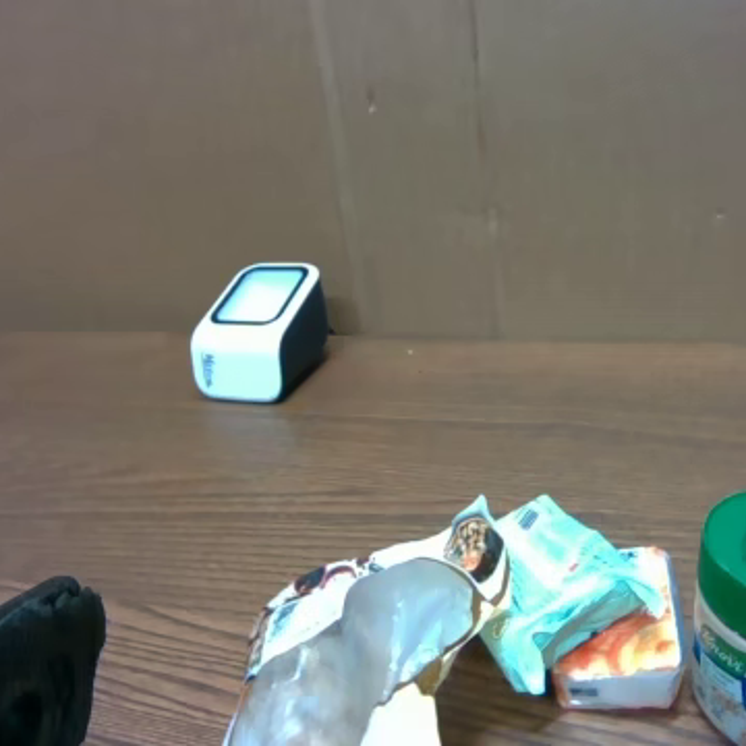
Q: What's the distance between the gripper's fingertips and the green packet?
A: It's 19.8 cm.
